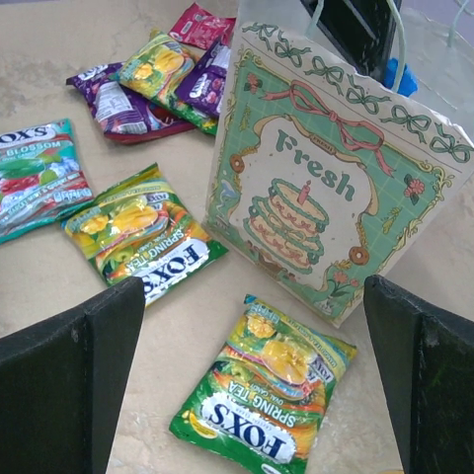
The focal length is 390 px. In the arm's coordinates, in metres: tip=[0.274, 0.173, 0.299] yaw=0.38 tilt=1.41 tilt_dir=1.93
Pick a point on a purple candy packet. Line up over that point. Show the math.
Purple candy packet: at (129, 118)
Spot straight below the gripper: (218, 390)
Error right in the picture ≈ -0.134 m
Error up in the picture ≈ 0.336 m
Picture right, in the arm's axes = (cos(yaw), sin(yaw)) = (cos(0.38), sin(0.38)) = (0.929, 0.371)
Picture up, in the arm's axes = (-sin(yaw), cos(yaw)) = (-0.371, 0.929)
Move = error right × picture right + error up × picture up = -0.134 × (0.929, 0.371) + 0.336 × (-0.371, 0.929) = (-0.249, 0.262) m
New position = tip + move = (0.274, 0.173) + (-0.249, 0.262) = (0.025, 0.435) m
Distance to move = √((-0.249)² + 0.262²) = 0.361 m
Already lined up (within 0.02 m)? 0.361 ≥ 0.02, so no
